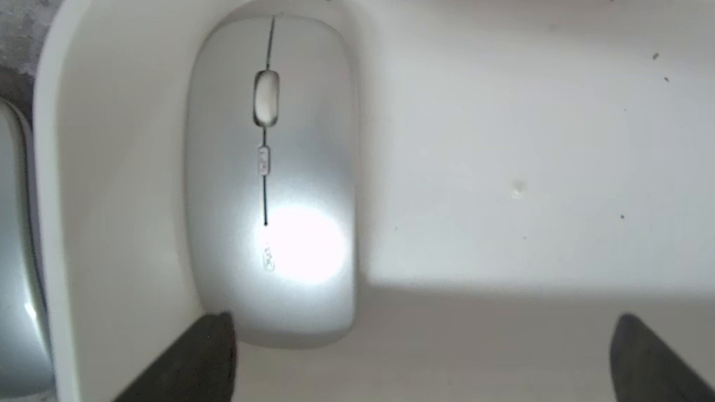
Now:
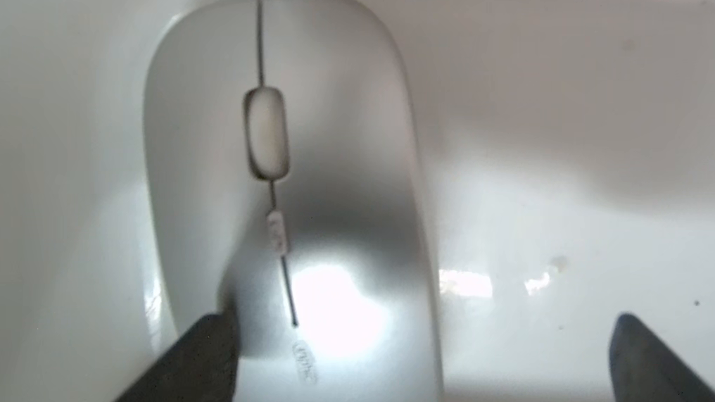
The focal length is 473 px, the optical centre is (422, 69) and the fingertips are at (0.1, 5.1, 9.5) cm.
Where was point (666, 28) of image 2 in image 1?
[576, 13]
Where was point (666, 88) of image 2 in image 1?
[581, 54]
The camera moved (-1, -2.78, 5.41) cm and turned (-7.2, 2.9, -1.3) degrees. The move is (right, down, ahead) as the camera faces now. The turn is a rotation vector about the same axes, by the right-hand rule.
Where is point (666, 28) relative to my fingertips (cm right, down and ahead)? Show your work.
Match in image 1: (576, 13)
Lens distortion: small
With the camera's turn undone = (576, 13) rotated by (7.2, -2.9, 1.3) degrees = (555, -44)
Shift in x = 555 - 666 = -111 px
Pixels from centre = 555 - 422 = 133 px
Depth = (focal length * move right - pixels from centre * move ahead) / shift = (473 * (-1) - 133 * 5.41) / (-111) = (-473 - 719.53) / (-111) = -1192.53 / (-111) = 10.7 cm
Right of the camera = (x - centre x) * depth / focal length = (666 - 422) * 10.7 / 473 = 5.5 cm
Down from the camera = (y - centre y) * depth / focal length = (28 - 69) * 10.7 / 473 = -0.9 cm
Offset = (right, down, depth) - fingertips = (5.5, -0.9, 10.7) - (0.1, 5.1, 9.5) = (5.4, -6.0, 1.2) cm
Would the fingertips close on that exact spot? no
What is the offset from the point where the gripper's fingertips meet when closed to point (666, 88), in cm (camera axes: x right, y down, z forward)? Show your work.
Match in image 1: (581, 54)
Lens distortion: small
With the camera's turn undone = (581, 54) rotated by (7.2, -2.9, 1.3) degrees = (557, -2)
Shift in x = 557 - 666 = -109 px
Pixels from centre = 557 - 422 = 135 px
Depth = (focal length * move right - pixels from centre * move ahead) / shift = (473 * (-1) - 135 * 5.41) / (-109) = (-473 - 730.35) / (-109) = -1203.35 / (-109) = 11.0 cm
Right of the camera = (x - centre x) * depth / focal length = (666 - 422) * 11.0 / 473 = 5.7 cm
Down from the camera = (y - centre y) * depth / focal length = (88 - 69) * 11.0 / 473 = 0.4 cm
Offset = (right, down, depth) - fingertips = (5.7, 0.4, 11.0) - (0.1, 5.1, 9.5) = (5.6, -4.7, 1.5) cm
Would the fingertips close on that exact spot? no
